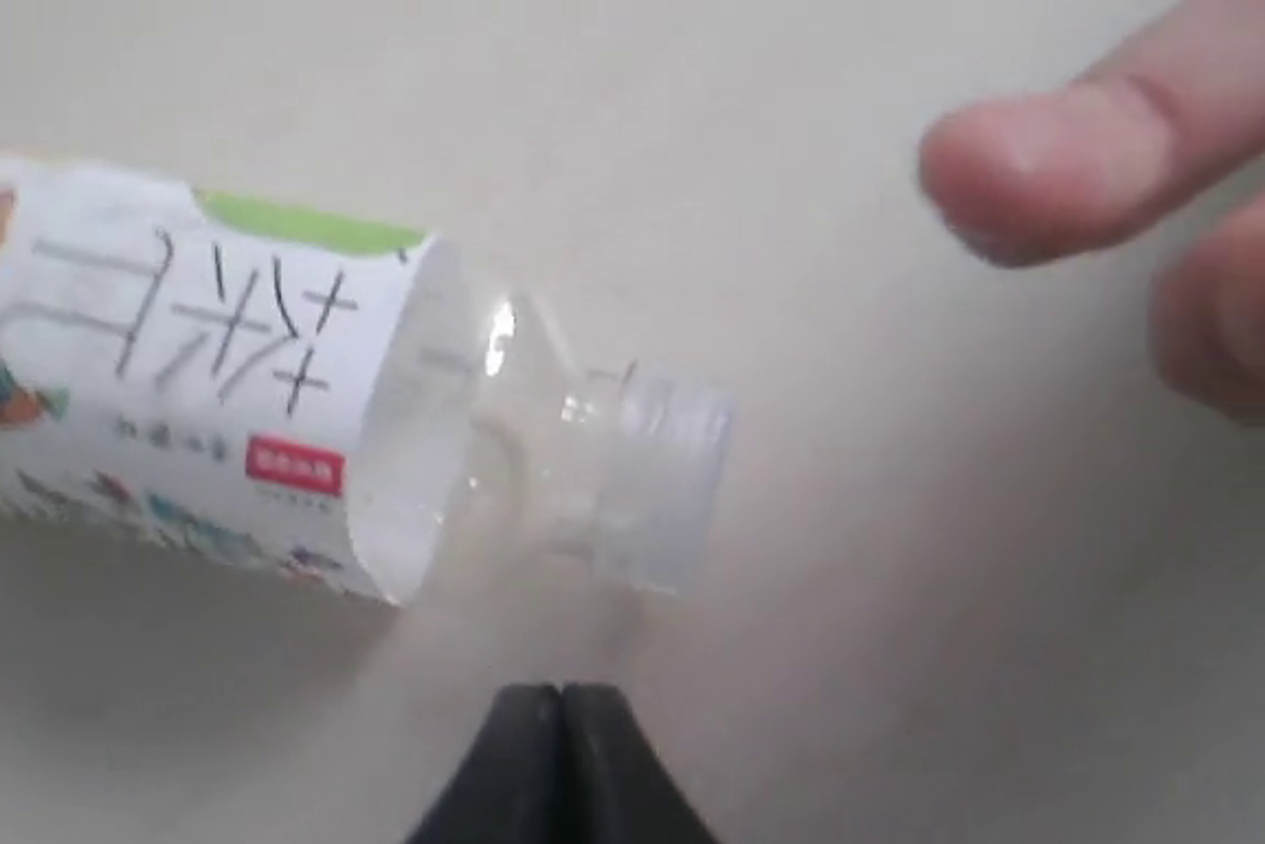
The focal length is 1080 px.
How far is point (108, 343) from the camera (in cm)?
18.0
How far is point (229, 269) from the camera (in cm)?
18.2
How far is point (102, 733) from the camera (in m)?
0.231
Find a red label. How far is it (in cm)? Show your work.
Pixel: (282, 462)
Edges: (247, 455), (342, 476)
Span in the image = √((342 − 247)² + (476 − 455)²) = 97 px
True span ≈ 1.6 cm
Depth = focal length × true span / span in the image = 1080 × 1.6 / 97 = 17.8 cm
